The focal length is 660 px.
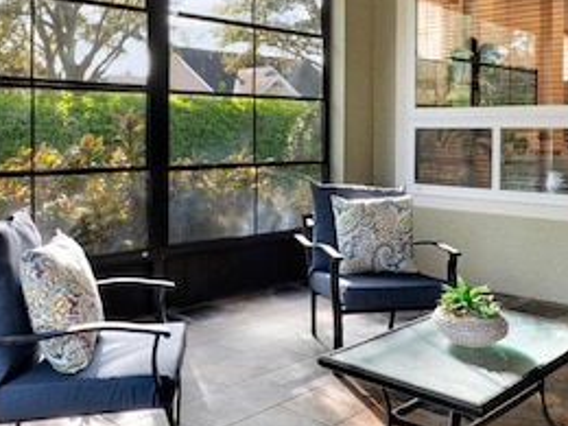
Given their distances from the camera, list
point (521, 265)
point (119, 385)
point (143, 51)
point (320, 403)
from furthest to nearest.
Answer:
point (521, 265) > point (143, 51) > point (320, 403) > point (119, 385)

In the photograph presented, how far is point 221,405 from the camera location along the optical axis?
3175 mm

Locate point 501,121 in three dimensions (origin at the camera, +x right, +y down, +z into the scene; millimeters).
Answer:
(1692, -750, 5282)

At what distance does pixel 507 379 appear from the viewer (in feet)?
8.01

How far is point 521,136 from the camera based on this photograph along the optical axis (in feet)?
17.1

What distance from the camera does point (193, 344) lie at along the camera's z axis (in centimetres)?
398

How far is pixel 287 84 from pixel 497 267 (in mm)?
2181

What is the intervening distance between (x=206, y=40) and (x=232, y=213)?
51.4 inches

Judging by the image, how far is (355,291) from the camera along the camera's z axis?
375 centimetres

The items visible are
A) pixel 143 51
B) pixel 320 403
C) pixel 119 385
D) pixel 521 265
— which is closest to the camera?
pixel 119 385

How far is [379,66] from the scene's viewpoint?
586 cm

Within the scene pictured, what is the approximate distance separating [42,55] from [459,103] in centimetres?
340

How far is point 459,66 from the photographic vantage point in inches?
216

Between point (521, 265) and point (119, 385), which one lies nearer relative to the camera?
point (119, 385)

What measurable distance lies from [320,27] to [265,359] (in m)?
3.02

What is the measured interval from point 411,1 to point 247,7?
160 cm

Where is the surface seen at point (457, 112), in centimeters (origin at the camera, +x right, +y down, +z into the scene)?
(141, -85, 548)

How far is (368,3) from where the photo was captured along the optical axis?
5742 mm

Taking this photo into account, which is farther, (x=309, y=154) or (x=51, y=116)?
(x=309, y=154)

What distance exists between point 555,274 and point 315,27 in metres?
2.67

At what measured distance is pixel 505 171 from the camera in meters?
5.32

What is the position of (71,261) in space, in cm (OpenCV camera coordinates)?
(-83, 18, 250)
